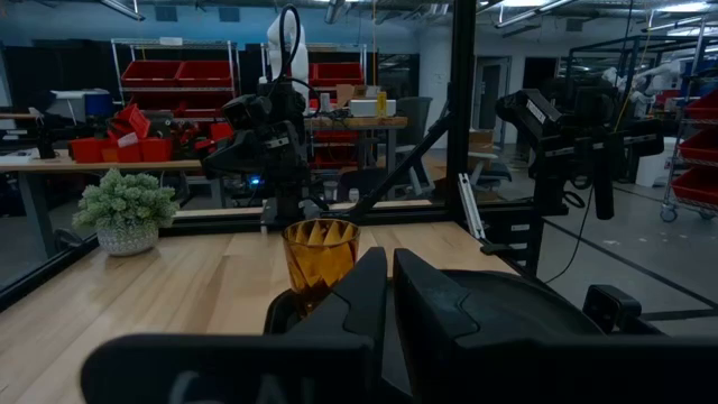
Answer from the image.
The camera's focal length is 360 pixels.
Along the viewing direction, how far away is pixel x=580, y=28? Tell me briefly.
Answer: Roughly 4.80 metres.
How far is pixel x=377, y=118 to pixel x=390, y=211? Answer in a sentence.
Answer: I get 1.45 metres.
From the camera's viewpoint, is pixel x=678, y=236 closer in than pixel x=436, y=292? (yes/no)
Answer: no
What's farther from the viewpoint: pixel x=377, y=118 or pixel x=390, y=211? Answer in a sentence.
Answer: Pixel x=377, y=118 is further.
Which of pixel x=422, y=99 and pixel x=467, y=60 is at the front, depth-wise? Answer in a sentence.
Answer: That would be pixel x=467, y=60.
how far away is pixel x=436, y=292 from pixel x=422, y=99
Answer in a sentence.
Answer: It's about 2.41 metres.
